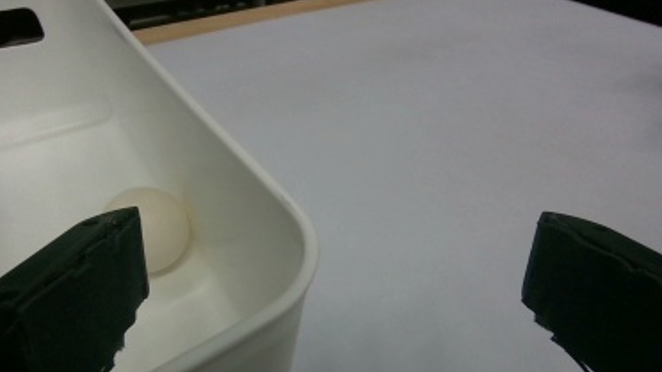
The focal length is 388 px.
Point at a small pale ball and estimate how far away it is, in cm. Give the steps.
Location: (155, 227)
Edge pixels: (132, 189), (180, 260)
Size in the image = √((180 − 132)² + (260 − 189)²) = 86 px
Actual size ≈ 4.1 cm
Distance from the camera = focal length × actual size / size in the image = 388 × 4.1 / 86 = 18.5 cm
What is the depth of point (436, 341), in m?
0.174
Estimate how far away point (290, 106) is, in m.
0.311
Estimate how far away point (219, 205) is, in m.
0.142
